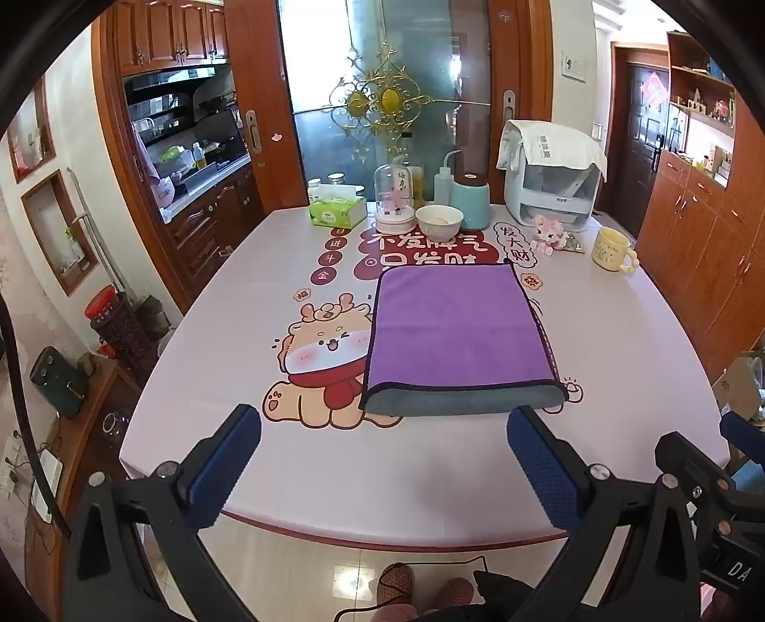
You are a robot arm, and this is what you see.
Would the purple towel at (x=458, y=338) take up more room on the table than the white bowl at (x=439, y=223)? yes
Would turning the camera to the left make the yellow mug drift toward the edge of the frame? yes
